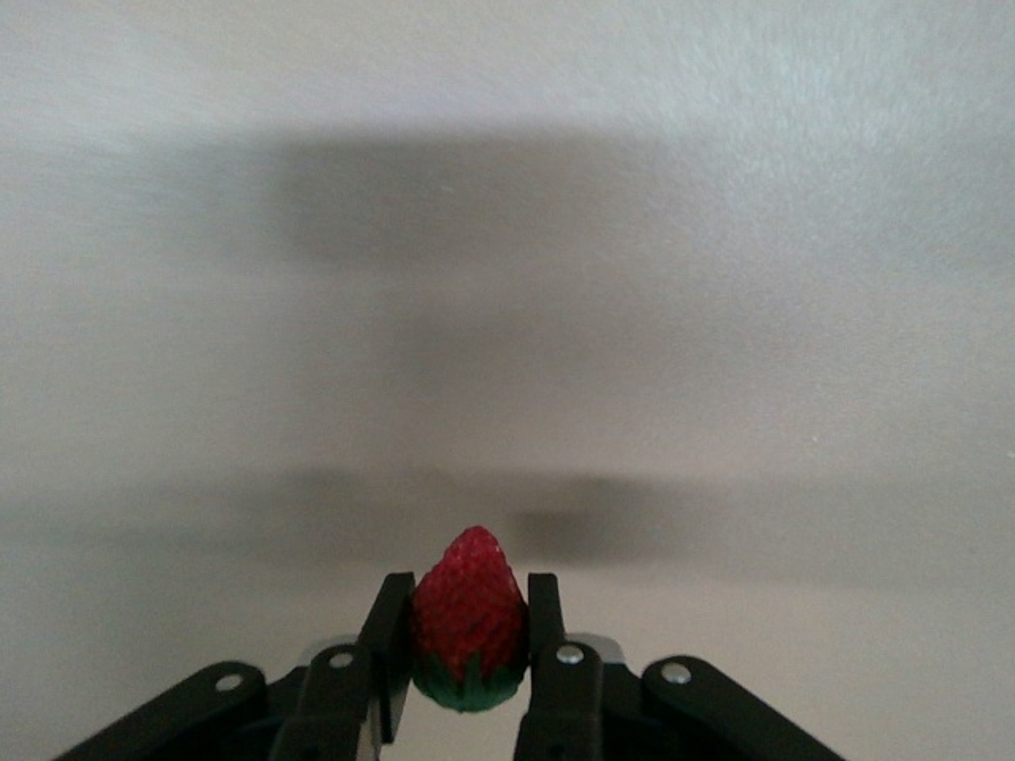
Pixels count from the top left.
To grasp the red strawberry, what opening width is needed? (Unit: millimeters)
approximately 27 millimetres

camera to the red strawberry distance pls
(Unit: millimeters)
approximately 136 millimetres

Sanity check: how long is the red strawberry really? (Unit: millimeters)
approximately 41 millimetres

